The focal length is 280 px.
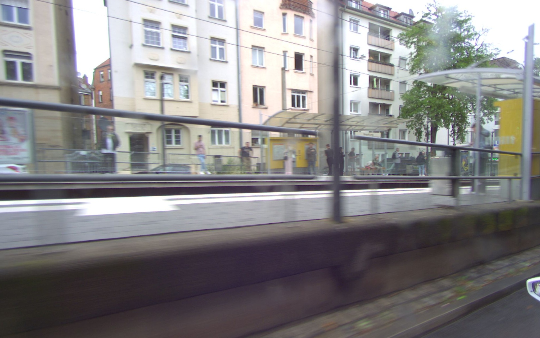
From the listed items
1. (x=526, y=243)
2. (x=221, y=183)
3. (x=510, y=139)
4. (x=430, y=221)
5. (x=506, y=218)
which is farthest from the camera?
(x=221, y=183)

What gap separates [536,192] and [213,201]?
22.6ft

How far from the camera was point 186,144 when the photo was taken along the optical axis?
71.7 ft

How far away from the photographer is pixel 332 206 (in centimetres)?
283

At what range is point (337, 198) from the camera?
2.88 m

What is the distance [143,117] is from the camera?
1992cm

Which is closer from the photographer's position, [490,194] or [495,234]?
[495,234]

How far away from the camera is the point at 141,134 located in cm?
2229

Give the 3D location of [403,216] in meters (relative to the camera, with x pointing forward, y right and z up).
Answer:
(3.15, 1.49, -0.50)

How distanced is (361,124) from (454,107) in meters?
17.6

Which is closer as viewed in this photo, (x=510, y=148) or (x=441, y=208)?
(x=441, y=208)

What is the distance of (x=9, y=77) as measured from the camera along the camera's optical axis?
53.3ft

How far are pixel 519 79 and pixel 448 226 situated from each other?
3.68m

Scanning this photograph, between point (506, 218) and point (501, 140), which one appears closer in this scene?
point (506, 218)

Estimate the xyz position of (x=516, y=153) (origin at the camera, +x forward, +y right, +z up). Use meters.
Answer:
(5.25, 4.63, 0.32)

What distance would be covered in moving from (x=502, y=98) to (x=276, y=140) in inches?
384

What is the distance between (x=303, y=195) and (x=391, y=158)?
52.0 feet

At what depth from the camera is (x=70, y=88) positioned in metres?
23.2

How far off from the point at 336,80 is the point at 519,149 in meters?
4.83

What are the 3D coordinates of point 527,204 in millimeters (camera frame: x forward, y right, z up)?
(4913, 4529, -572)

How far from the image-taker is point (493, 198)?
16.4 ft

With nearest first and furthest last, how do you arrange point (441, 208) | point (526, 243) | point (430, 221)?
point (430, 221) → point (441, 208) → point (526, 243)

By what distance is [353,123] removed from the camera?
16.5 meters
